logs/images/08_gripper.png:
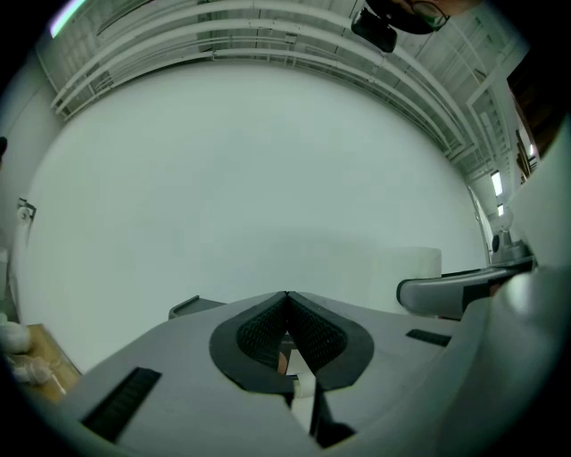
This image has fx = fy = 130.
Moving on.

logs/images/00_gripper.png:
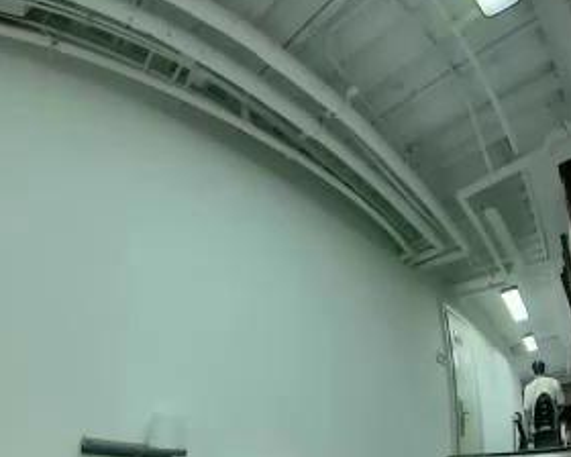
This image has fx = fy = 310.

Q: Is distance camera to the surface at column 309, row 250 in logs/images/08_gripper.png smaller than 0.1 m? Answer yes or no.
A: No.
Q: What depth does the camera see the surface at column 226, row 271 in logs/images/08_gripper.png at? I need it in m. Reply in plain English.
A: The z-distance from the camera to the surface at column 226, row 271 in logs/images/08_gripper.png is 0.218 m.
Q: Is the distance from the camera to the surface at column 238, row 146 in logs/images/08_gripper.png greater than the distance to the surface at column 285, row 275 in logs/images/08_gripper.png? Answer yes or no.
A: Yes.
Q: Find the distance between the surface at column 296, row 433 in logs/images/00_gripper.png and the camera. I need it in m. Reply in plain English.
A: From where the picture was taken, the surface at column 296, row 433 in logs/images/00_gripper.png is about 1.091 m away.
